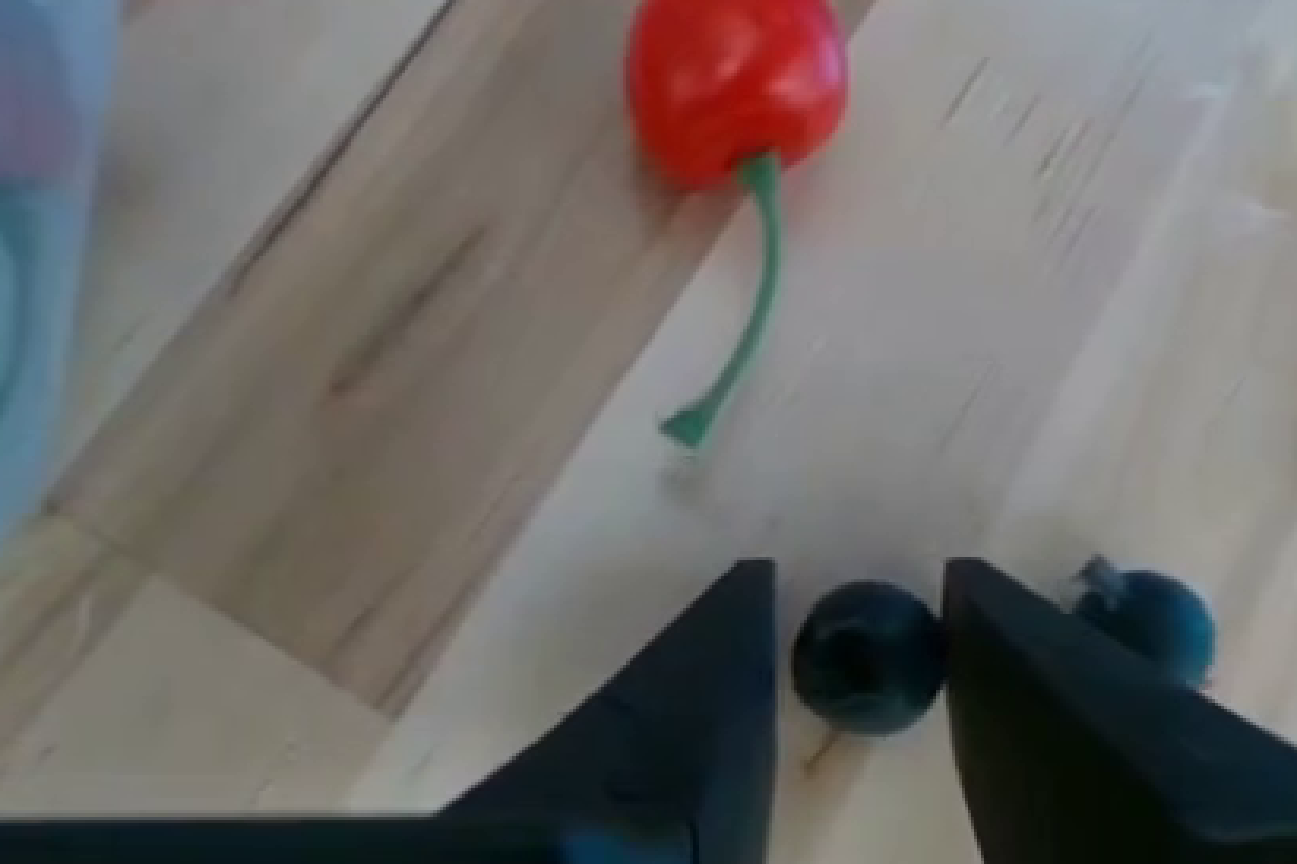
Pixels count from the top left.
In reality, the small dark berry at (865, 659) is 1.5 centimetres wide.
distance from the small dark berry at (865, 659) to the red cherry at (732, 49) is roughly 6.3 centimetres
